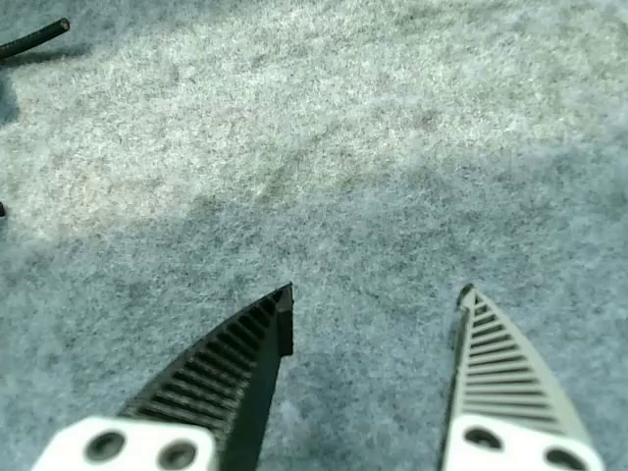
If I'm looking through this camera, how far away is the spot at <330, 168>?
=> Roughly 14.6cm.
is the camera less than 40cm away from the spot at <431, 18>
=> Yes.
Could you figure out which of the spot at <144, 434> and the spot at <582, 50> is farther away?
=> The spot at <582, 50>.
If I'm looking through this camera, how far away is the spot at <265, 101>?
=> Roughly 15.4cm.
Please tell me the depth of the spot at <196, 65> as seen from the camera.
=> Roughly 16.1cm.
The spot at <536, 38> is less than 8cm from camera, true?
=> No.
